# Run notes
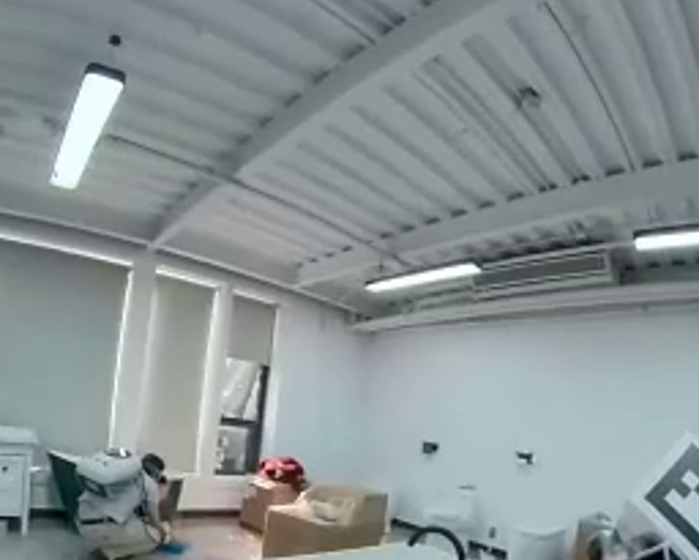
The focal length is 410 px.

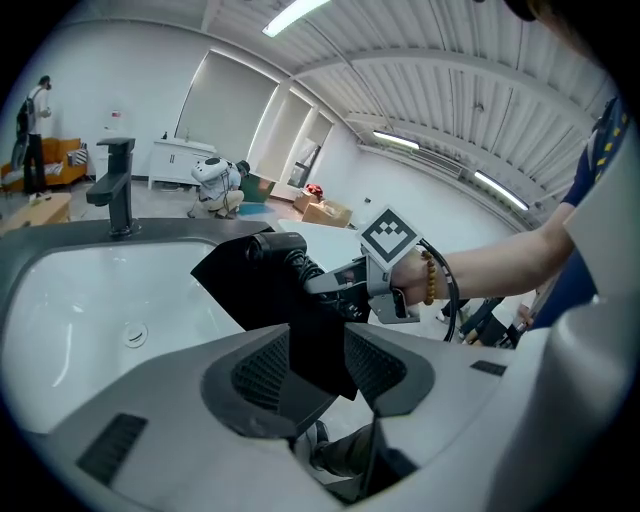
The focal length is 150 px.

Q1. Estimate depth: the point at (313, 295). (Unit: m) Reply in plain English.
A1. Roughly 0.25 meters from the viewpoint.

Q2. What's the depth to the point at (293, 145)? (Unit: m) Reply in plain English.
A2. Depth: 3.31 meters.

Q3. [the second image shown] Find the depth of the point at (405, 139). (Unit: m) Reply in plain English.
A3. The camera is 2.59 meters from the point at (405, 139).

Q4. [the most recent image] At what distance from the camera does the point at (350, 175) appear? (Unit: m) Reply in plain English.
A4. I'd say 5.00 meters.

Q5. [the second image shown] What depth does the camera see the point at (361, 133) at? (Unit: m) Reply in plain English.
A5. Close to 3.81 meters.

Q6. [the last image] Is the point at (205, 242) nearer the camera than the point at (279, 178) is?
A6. Yes

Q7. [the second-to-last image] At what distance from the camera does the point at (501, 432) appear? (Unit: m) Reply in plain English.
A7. Roughly 4.49 meters.

